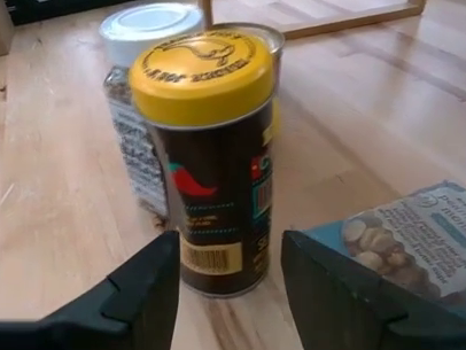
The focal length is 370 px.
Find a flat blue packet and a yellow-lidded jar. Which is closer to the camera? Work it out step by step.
Flat blue packet: at (441, 248), depth ≈ 15.5 cm
Yellow-lidded jar: at (210, 154), depth ≈ 12.1 cm
Depths: 12.1 < 15.5
Answer: yellow-lidded jar
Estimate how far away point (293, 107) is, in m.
0.292
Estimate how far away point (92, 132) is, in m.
0.293
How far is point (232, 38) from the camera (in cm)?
12.8
